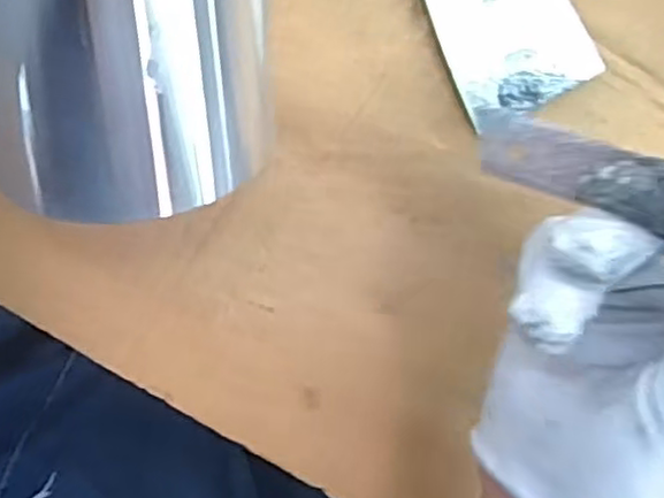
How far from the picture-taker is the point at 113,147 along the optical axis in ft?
0.651

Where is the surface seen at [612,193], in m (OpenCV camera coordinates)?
(0.066, -0.015, 0.203)

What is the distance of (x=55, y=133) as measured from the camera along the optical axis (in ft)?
0.628

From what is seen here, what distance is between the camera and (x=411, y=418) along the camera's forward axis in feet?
1.052

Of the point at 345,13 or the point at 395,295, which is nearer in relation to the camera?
the point at 345,13

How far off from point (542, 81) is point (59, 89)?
0.178m

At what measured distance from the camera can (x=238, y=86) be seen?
20.5 centimetres

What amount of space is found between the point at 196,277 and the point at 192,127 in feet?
0.311

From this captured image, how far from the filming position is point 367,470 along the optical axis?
0.328 metres

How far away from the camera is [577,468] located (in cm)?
24.2

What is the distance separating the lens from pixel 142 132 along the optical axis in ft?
0.649

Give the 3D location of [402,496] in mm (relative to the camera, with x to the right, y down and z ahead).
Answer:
(23, 96, 331)

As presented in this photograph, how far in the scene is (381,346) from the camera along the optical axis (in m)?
0.308

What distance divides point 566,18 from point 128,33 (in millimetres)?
168

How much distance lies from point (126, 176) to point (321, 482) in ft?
0.566

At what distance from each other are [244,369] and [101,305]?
0.201 feet

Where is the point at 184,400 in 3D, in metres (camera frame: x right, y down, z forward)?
(-0.060, 0.058, 0.303)

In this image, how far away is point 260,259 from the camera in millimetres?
289
